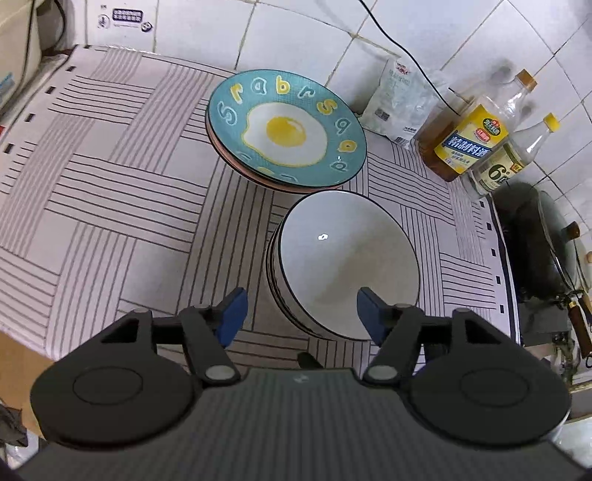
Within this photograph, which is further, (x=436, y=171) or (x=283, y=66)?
(x=436, y=171)

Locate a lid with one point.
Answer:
(551,239)

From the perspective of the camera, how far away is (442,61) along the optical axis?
0.332m

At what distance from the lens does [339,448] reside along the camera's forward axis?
38 millimetres

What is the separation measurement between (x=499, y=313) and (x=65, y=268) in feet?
2.017

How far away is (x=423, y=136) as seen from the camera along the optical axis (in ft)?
1.544

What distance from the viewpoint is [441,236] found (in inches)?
15.28

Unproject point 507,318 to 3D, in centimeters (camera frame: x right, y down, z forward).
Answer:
(38.5, 16.6, 38.5)

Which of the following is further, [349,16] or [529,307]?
[529,307]

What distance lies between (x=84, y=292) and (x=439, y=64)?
0.540 metres

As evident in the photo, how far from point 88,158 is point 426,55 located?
48.0 centimetres

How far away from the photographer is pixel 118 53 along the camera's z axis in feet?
1.014

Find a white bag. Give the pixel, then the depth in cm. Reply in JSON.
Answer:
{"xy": [403, 103], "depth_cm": 36.4}

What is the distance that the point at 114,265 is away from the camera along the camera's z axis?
21.3cm

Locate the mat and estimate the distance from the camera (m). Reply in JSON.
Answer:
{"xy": [111, 184], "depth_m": 0.240}

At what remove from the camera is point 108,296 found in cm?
19.9

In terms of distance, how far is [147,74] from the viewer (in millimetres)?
317

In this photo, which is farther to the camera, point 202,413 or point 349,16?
point 349,16

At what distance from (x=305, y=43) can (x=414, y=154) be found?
267 millimetres

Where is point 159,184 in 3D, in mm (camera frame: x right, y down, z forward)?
(-147, -46, 262)
